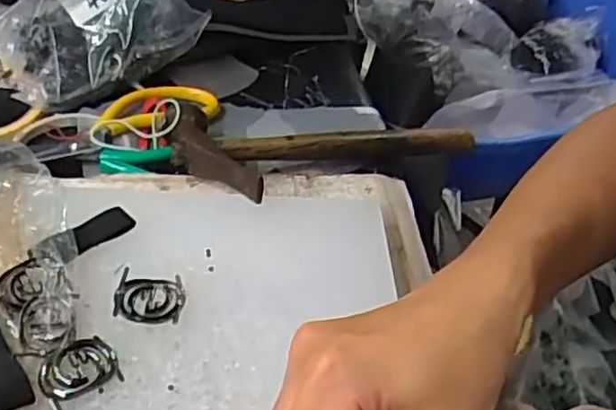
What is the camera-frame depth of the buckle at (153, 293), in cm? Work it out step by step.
Opposite edges: (113, 297), (185, 297)
True span across the view ~ 3.6 cm
Span in the image = 185 - 113 = 72 px
Focal length ~ 670 px
Distance from the camera = focal length * true span / span in the image = 670 * 3.6 / 72 = 33.5 cm
